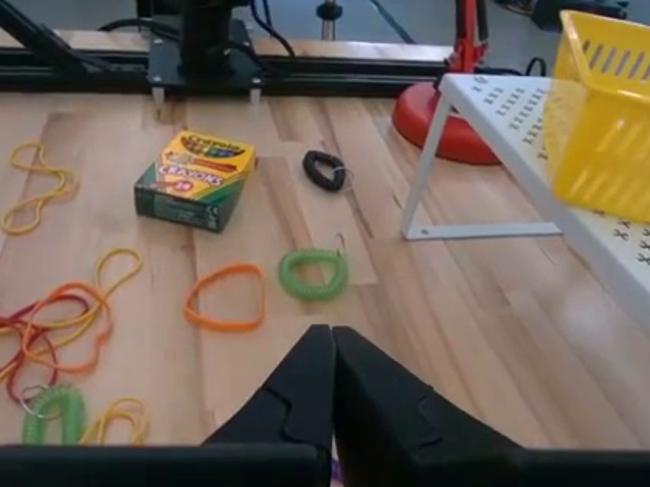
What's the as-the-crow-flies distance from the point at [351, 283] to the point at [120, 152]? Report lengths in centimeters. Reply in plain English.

The point at [120, 152] lies at a distance from the point at [351, 283] of about 25.7 cm.

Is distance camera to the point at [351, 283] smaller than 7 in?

Nope.

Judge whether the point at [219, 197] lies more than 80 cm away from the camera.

Nope.

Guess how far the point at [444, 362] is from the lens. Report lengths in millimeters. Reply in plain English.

The z-distance from the camera to the point at [444, 362] is 337 mm.

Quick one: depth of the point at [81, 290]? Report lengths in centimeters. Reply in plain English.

Relative to the camera, the point at [81, 290] sits at a depth of 33.1 cm.

